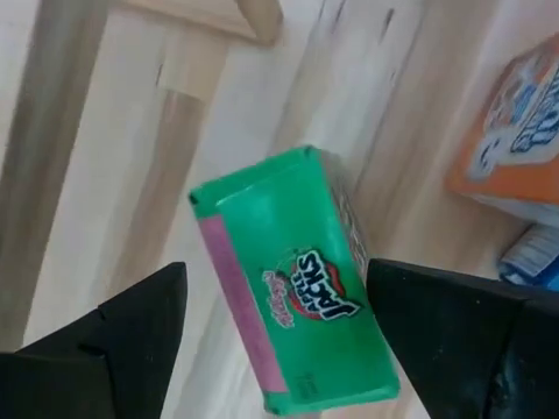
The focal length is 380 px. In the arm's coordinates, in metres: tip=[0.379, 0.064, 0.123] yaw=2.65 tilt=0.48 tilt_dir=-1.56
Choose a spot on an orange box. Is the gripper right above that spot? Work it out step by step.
Orange box: pixel (540, 116)
Where the gripper would land: (276, 278)
Error right in the picture ≈ 0.086 m
Error up in the picture ≈ 0.053 m
Picture right, in the arm's axes = (cos(yaw), sin(yaw)) = (cos(2.65), sin(2.65)) = (-0.882, 0.472)
Picture up, in the arm's axes = (-sin(yaw), cos(yaw)) = (-0.472, -0.882)
Move = error right * picture right + error up * picture up = 0.086 * (-0.882, 0.472) + 0.053 * (-0.472, -0.882) = (-0.101, -0.006) m
Target = tip + move = (0.379, 0.064) + (-0.101, -0.006) = (0.278, 0.058) m
Length of the move = sqrt((-0.101)^2 + (-0.006)^2) = 0.101 m
Lined up (within 0.02 m)? 0.101 >= 0.02, so no
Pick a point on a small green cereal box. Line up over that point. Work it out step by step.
Small green cereal box: pixel (290, 278)
Where the gripper would land: (276, 278)
Error right in the picture ≈ 0.004 m
Error up in the picture ≈ 0.000 m
Picture right, in the arm's axes = (cos(yaw), sin(yaw)) = (cos(2.65), sin(2.65)) = (-0.882, 0.472)
Picture up, in the arm's axes = (-sin(yaw), cos(yaw)) = (-0.472, -0.882)
Move = error right * picture right + error up * picture up = 0.004 * (-0.882, 0.472) + 0.000 * (-0.472, -0.882) = (-0.004, 0.002) m
Target = tip + move = (0.379, 0.064) + (-0.004, 0.002) = (0.375, 0.066) m
Length of the move = sqrt((-0.004)^2 + 0.002^2) = 0.004 m
Lined up before the move (within 0.02 m)? 0.004 < 0.02, so yes
